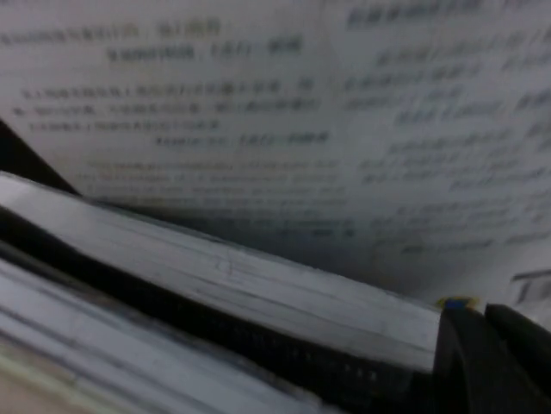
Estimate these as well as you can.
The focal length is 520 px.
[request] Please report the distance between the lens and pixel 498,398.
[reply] 0.079 m
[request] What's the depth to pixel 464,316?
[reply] 0.107 m
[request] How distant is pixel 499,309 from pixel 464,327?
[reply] 0.015 m
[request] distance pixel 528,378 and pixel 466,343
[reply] 0.013 m
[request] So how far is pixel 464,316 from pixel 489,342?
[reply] 0.012 m
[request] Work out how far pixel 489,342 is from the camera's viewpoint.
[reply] 0.096 m
